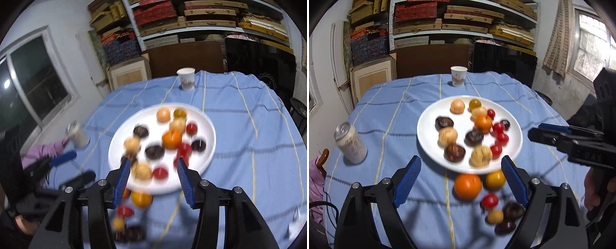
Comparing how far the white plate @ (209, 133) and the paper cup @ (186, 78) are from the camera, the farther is the paper cup.
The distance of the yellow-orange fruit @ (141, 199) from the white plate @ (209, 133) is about 7.6 inches.
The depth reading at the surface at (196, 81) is 19.4 inches.
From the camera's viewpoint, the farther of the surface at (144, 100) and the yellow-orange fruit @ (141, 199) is the surface at (144, 100).
